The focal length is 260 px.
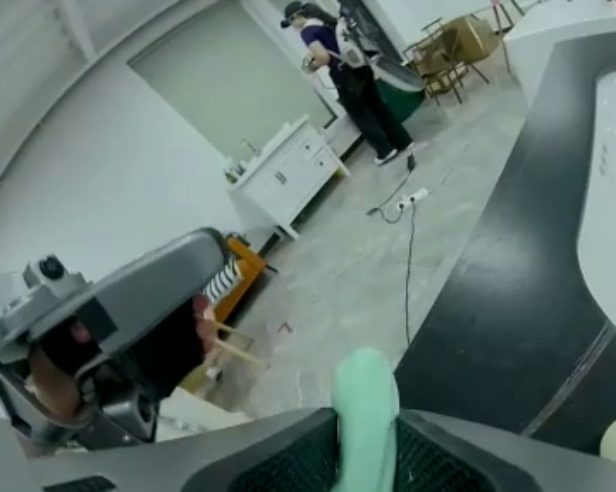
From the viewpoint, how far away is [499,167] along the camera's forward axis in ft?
4.19

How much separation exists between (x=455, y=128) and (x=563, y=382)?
8.090ft

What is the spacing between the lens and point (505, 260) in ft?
0.49

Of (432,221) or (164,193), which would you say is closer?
(432,221)

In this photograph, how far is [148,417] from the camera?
0.455ft

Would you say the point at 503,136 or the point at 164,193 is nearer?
the point at 503,136

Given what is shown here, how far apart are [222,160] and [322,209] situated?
1.30 metres

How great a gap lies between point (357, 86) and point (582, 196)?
234.3 cm

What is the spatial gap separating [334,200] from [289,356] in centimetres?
166.8

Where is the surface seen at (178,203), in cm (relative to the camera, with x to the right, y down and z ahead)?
(-142.6, -47.7, 286.4)

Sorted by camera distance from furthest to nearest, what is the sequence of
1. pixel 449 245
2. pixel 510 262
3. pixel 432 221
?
pixel 432 221, pixel 449 245, pixel 510 262

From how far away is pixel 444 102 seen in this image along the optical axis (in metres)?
2.54

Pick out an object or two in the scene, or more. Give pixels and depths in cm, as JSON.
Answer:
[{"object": "green soap", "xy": [365, 410], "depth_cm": 9.2}, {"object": "counter", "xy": [510, 293], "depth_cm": 13.3}]

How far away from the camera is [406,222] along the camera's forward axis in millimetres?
1571

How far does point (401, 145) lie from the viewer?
7.613 ft

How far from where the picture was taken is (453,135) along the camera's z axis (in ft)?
6.28

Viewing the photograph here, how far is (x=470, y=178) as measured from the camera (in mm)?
1405

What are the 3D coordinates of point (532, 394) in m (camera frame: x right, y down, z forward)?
(0.111, 0.073, 0.087)
